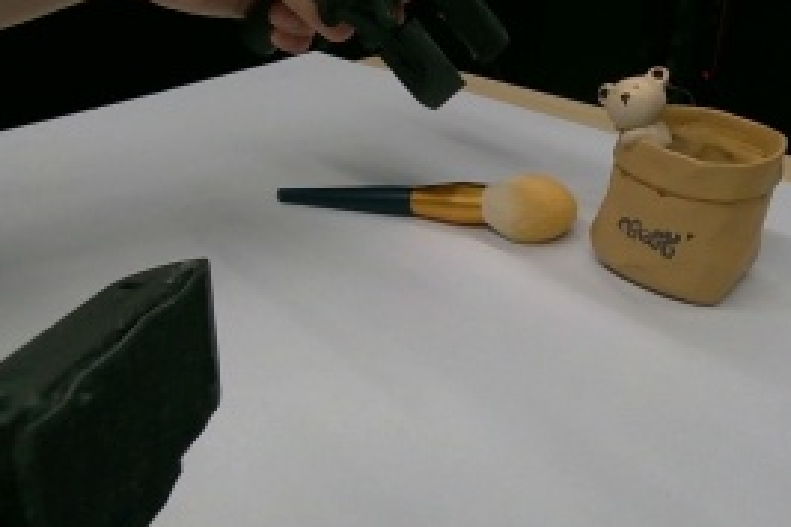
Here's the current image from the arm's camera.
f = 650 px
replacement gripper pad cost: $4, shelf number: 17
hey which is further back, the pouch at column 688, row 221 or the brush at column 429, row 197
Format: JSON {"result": "brush"}
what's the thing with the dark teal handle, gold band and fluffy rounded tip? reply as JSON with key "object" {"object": "makeup brush"}
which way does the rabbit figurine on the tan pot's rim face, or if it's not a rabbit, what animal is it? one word Bear
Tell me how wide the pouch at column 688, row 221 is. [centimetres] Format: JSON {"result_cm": 7.3}
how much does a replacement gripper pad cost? A replacement gripper pad costs $4.
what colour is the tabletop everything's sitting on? white or pale grey
